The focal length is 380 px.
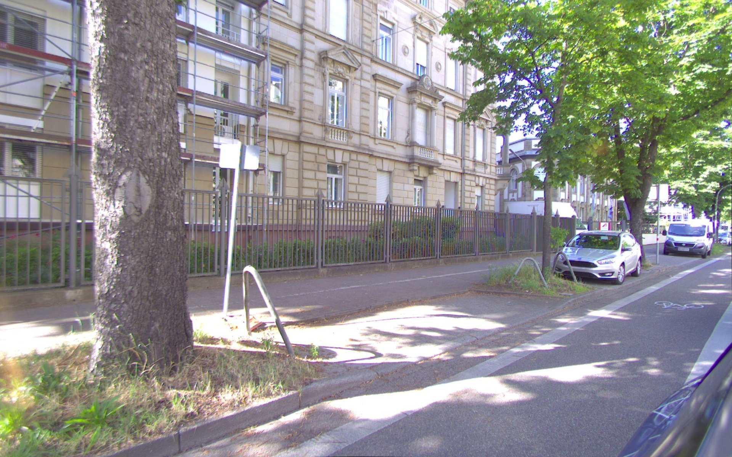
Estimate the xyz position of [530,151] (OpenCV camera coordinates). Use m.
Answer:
(15.84, -6.54, 35.45)

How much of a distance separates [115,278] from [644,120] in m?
17.5

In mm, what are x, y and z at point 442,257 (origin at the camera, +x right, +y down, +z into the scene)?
(2841, 1113, 13281)

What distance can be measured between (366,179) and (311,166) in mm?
3282

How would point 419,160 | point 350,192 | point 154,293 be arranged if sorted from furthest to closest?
point 419,160 > point 350,192 > point 154,293

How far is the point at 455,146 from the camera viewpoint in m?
24.1

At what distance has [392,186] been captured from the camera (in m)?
20.2

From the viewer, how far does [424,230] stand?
41.8 ft

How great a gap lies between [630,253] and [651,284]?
42.0 inches

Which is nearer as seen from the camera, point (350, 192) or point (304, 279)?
point (304, 279)

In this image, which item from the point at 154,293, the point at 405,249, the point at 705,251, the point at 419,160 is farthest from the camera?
the point at 705,251

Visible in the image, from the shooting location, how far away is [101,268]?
2978 millimetres

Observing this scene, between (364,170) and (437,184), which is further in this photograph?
(437,184)

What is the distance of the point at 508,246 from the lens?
16.6 m

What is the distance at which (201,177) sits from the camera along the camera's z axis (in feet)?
43.9

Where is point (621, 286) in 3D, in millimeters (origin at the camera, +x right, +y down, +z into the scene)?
(7132, 1632, 10354)

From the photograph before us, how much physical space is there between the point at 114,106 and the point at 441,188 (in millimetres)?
21221

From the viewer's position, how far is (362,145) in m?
18.4

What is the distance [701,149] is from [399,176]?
22.5 m

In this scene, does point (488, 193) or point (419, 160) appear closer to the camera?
point (419, 160)

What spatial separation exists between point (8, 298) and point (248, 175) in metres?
9.32

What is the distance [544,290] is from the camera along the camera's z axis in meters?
8.56

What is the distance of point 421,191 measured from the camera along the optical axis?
884 inches
